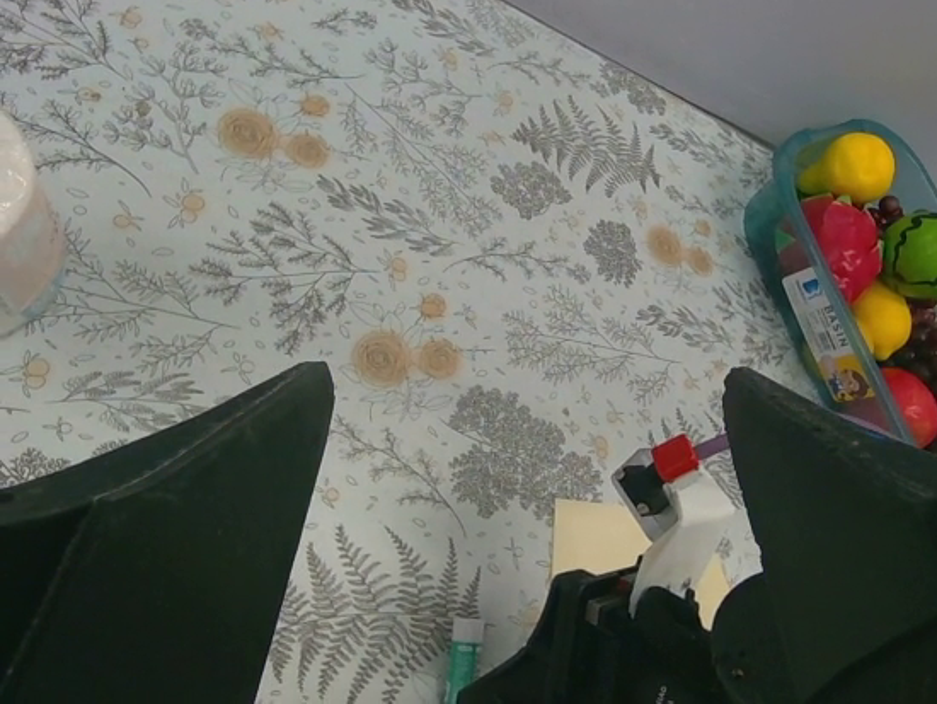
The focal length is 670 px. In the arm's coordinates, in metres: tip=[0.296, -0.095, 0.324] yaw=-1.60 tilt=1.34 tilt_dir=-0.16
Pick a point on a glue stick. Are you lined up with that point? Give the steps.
Glue stick: pixel (467, 634)
Going straight down, the gripper lands at: (274, 518)
Error right in the picture ≈ 0.125 m
Error up in the picture ≈ -0.061 m
Picture right, in the arm's axes = (cos(yaw), sin(yaw)) = (cos(-1.60), sin(-1.60)) = (-0.029, -1.000)
Picture up, in the arm's axes = (-sin(yaw), cos(yaw)) = (1.000, -0.029)
Move = error right · picture right + error up · picture up = 0.125 · (-0.029, -1.000) + (-0.061) · (1.000, -0.029) = (-0.065, -0.123) m
New position = tip + move = (0.296, -0.095) + (-0.065, -0.123) = (0.231, -0.218) m
Distance to move = √((-0.065)² + (-0.123)²) = 0.139 m
Lined up (within 0.02 m)? 0.139 ≥ 0.02, so no
